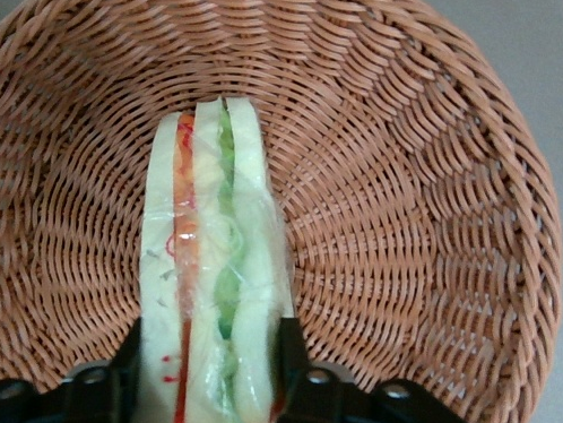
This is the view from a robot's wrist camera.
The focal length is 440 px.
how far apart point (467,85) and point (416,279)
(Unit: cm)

10.1 cm

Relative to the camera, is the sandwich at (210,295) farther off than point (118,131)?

no

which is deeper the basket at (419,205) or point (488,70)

the basket at (419,205)

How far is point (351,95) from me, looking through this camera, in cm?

22.1 cm

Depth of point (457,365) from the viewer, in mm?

214 mm

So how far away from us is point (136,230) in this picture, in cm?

23.2 cm

